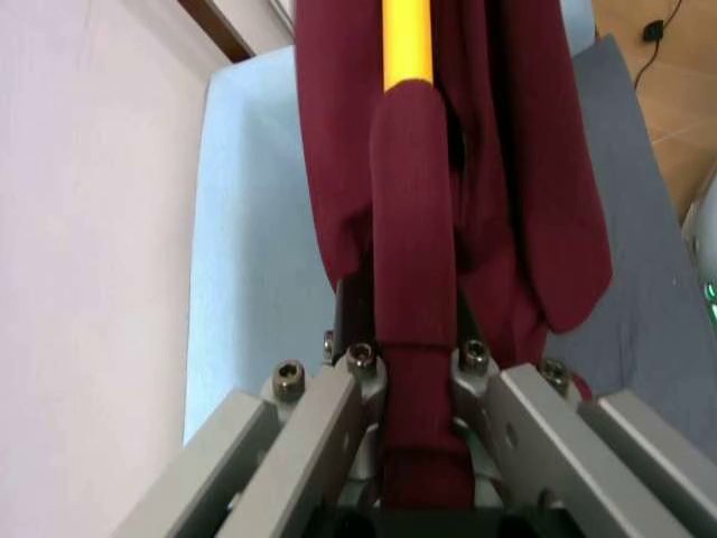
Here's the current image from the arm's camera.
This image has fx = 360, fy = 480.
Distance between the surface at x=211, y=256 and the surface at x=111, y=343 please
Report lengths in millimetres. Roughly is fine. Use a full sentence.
The distance from the surface at x=211, y=256 to the surface at x=111, y=343 is 172 mm.
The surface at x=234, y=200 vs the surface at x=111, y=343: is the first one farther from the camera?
Yes
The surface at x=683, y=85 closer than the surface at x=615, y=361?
No
